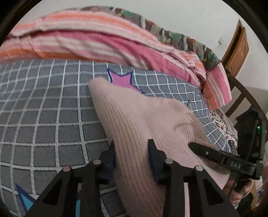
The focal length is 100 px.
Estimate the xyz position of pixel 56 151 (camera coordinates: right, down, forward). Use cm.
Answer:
(-10.7, 5.0, 10.9)

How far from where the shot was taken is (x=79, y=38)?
0.697 feet

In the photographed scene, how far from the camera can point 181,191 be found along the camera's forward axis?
4.7cm

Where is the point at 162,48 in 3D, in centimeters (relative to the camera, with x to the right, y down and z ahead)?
(11.9, -26.6, 33.1)

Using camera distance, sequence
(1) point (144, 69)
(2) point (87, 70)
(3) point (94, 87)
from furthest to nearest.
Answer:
(1) point (144, 69)
(2) point (87, 70)
(3) point (94, 87)

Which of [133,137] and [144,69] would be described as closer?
[133,137]

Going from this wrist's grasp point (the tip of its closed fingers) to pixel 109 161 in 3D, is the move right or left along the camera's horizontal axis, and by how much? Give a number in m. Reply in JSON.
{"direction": "left", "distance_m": 0.019}

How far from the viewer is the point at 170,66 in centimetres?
36.5

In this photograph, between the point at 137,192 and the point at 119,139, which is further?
the point at 119,139

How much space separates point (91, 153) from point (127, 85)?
213 millimetres

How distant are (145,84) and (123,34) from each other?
0.185 meters

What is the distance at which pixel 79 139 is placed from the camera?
141 mm

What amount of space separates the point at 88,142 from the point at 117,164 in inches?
2.73

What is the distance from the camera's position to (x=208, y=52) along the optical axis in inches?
15.53

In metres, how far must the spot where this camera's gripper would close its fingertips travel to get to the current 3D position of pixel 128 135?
0.020

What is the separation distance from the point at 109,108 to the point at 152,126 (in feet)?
0.217

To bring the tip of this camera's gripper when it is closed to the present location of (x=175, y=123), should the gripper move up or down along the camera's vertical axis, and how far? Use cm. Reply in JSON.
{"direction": "up", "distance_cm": 2.3}

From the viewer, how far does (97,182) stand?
60mm

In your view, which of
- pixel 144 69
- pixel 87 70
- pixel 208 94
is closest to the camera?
pixel 87 70

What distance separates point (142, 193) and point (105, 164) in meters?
0.044

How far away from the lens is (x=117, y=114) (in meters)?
0.138

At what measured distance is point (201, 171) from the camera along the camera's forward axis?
0.061 m

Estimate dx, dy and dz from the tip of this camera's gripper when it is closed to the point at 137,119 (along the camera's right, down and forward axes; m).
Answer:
(0.008, -0.031, 0.010)

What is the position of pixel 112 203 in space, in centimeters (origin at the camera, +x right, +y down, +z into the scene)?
(-2.4, 10.6, 8.9)

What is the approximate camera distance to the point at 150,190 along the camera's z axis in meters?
0.074

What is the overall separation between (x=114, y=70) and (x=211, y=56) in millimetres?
574

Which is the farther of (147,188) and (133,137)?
(133,137)
